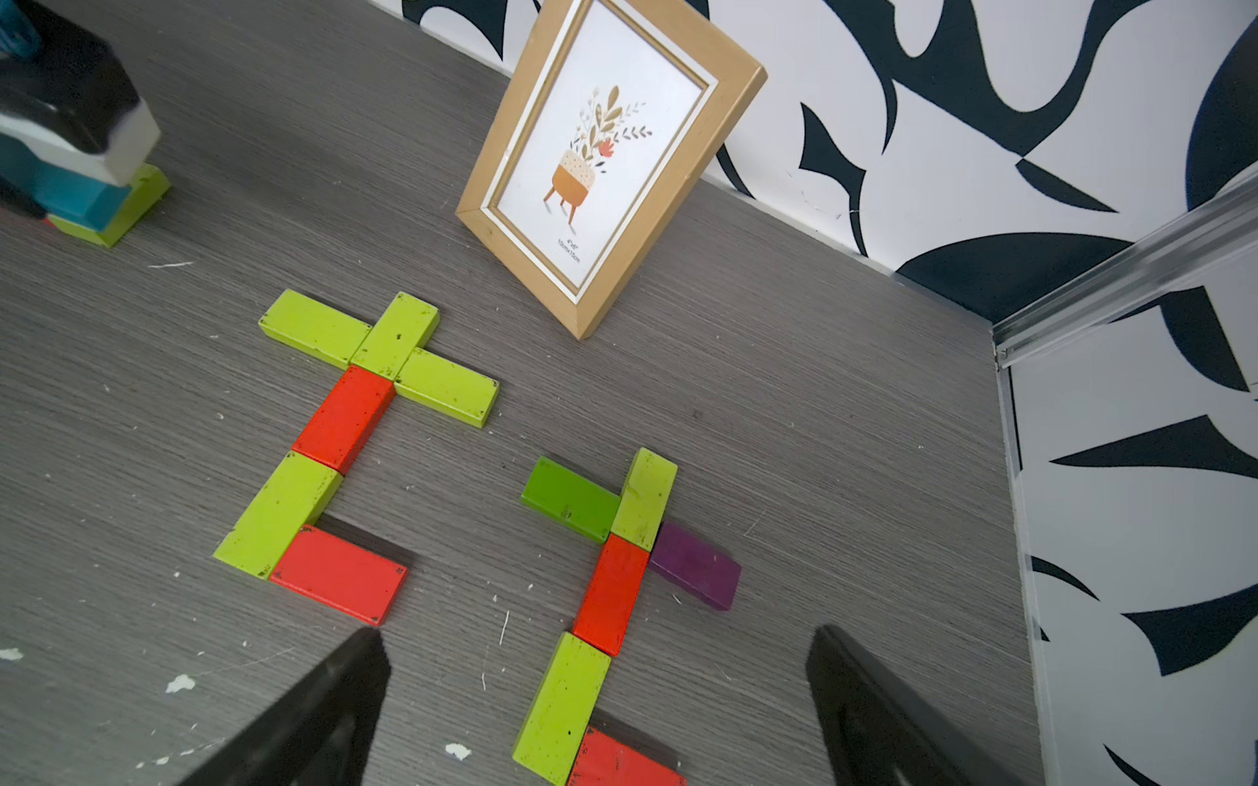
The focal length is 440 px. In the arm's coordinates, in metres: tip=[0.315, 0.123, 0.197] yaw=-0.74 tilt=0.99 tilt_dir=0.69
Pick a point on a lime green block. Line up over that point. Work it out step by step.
Lime green block: pixel (548, 743)
Going straight down, the gripper lands at: (540, 653)
Offset right in the image ≈ 0.006 m
Offset up in the image ≈ -0.038 m
Image right, in the arm's axes = (cos(yaw), sin(yaw)) = (cos(-0.74), sin(-0.74)) = (0.738, -0.674)
Image up, in the arm's axes = (-sin(yaw), cos(yaw)) = (0.674, 0.738)
Move = offset right × image right + offset up × image up = 0.006 × (0.738, -0.674) + (-0.038) × (0.674, 0.738) = (-0.021, -0.032) m
Goal = tip + move = (0.315, 0.123) + (-0.021, -0.032) = (0.294, 0.091) m
Length of the move = √((-0.021)² + (-0.032)²) = 0.038 m
Lined up before the move (within 0.02 m)? 0.038 ≥ 0.02, so no
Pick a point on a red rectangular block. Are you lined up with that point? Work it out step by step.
Red rectangular block: pixel (609, 601)
Going straight down, the gripper lands at: (540, 653)
Offset right in the image ≈ 0.037 m
Offset up in the image ≈ 0.026 m
Image right, in the arm's axes = (cos(yaw), sin(yaw)) = (cos(-0.74), sin(-0.74)) = (0.738, -0.674)
Image up, in the arm's axes = (-sin(yaw), cos(yaw)) = (0.674, 0.738)
Move = offset right × image right + offset up × image up = 0.037 × (0.738, -0.674) + 0.026 × (0.674, 0.738) = (0.045, -0.006) m
Goal = tip + move = (0.315, 0.123) + (0.045, -0.006) = (0.360, 0.117) m
Length of the move = √(0.045² + (-0.006)²) = 0.045 m
Lined up (within 0.02 m)? 0.045 ≥ 0.02, so no
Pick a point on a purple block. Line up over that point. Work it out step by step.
Purple block: pixel (688, 561)
Going straight down, the gripper lands at: (540, 653)
Offset right in the image ≈ 0.089 m
Offset up in the image ≈ 0.050 m
Image right, in the arm's axes = (cos(yaw), sin(yaw)) = (cos(-0.74), sin(-0.74)) = (0.738, -0.674)
Image up, in the arm's axes = (-sin(yaw), cos(yaw)) = (0.674, 0.738)
Move = offset right × image right + offset up × image up = 0.089 × (0.738, -0.674) + 0.050 × (0.674, 0.738) = (0.099, -0.023) m
Goal = tip + move = (0.315, 0.123) + (0.099, -0.023) = (0.414, 0.100) m
Length of the move = √(0.099² + (-0.023)²) = 0.102 m
Lined up before the move (within 0.02 m)? 0.102 ≥ 0.02, so no
